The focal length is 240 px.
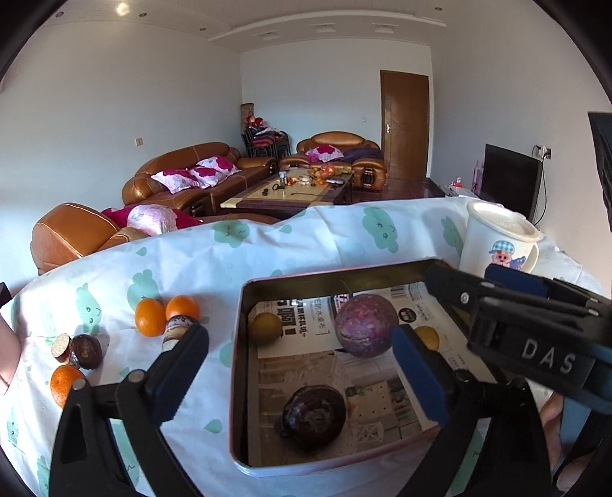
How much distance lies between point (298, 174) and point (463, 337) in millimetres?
2181

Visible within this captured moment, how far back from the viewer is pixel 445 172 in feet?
9.67

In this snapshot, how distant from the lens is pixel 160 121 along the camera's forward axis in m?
2.19

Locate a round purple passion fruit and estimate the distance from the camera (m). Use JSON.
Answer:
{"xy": [365, 325], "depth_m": 0.151}

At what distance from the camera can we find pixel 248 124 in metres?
3.60

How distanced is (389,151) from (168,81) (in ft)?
12.45

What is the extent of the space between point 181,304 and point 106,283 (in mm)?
116

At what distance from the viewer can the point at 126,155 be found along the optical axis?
6.153 ft

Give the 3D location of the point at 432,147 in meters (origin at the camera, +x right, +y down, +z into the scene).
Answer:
(2.437, -2.087, 3.405)

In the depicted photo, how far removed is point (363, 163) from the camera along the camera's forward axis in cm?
297.9

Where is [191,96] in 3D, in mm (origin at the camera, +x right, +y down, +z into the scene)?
(-1584, -2440, 2544)

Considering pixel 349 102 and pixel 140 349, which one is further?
pixel 349 102

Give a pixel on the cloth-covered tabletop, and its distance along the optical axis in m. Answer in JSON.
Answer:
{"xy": [214, 260], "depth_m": 0.231}

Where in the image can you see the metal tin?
[239,382]

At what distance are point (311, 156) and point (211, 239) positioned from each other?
3.43 meters

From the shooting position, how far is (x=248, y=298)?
0.20m

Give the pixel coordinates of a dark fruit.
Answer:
(87, 351)

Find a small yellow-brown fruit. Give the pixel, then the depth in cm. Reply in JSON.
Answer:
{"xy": [264, 329], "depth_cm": 18.7}

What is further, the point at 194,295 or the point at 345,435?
the point at 194,295

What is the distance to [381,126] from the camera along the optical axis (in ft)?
11.45

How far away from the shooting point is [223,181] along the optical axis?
2491 millimetres
